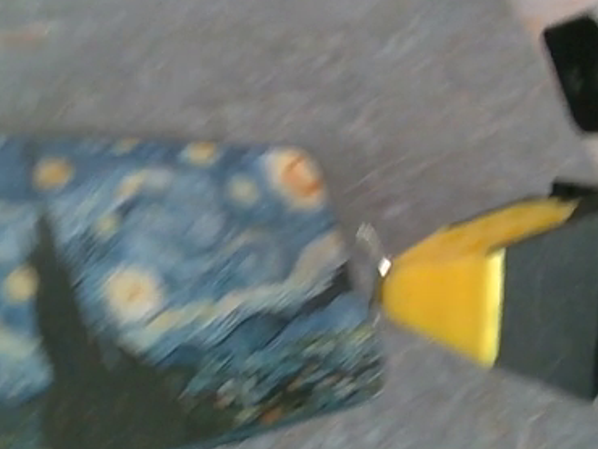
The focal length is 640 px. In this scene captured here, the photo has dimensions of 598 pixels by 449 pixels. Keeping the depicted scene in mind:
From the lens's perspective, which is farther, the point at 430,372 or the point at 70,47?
the point at 430,372

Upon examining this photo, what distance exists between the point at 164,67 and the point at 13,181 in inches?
7.60

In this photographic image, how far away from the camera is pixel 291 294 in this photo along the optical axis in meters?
0.277

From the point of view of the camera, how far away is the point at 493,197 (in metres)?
0.549

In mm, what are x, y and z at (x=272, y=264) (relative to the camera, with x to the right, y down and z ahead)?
(-12, 17, 279)

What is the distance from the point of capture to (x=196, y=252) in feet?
0.852

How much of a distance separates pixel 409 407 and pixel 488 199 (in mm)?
225

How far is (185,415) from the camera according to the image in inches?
8.86

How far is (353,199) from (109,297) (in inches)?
9.65

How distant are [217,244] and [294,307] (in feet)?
0.143

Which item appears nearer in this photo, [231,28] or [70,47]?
[70,47]

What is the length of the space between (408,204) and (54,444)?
0.334m

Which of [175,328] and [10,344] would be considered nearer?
[10,344]

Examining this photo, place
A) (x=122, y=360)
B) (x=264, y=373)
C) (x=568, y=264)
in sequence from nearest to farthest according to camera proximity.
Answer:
1. (x=568, y=264)
2. (x=122, y=360)
3. (x=264, y=373)

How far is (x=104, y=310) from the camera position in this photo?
22.6 centimetres

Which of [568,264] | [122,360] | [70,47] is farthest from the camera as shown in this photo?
[70,47]

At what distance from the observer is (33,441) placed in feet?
0.635

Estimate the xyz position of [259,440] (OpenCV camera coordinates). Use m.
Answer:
(-0.020, 0.110, 0.320)

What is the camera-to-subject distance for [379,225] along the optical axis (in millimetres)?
448

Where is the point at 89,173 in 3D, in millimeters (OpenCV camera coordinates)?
(-82, -20, 248)

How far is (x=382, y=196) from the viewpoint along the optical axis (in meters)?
0.465

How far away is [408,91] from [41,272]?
401 millimetres

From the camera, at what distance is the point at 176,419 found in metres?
0.222
